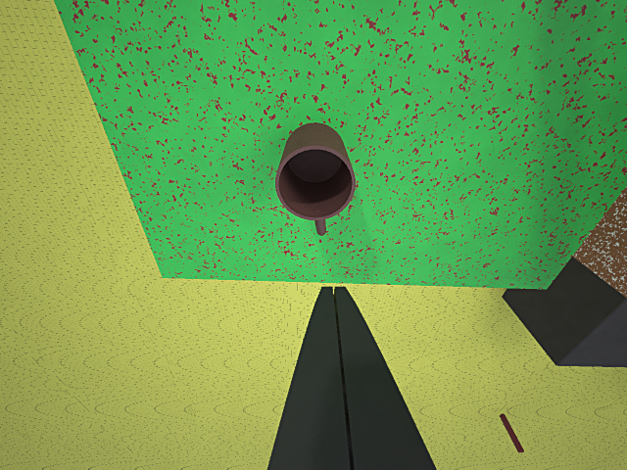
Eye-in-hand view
### i need the depth for the mug at pixel (314, 174)
Round it. Don't use digits.
Thirty centimetres

### Which one is more in the foreground, the point at (265, 351) or the point at (620, 114)?
The point at (620, 114)

### What is the distance between the camera and the point at (604, 230)? Round it. Don't use digits.
Forty-five centimetres

### Where along the depth axis is the point at (264, 342), counting from the camera? Round it. Don't use digits.
One hundred seventy-one centimetres

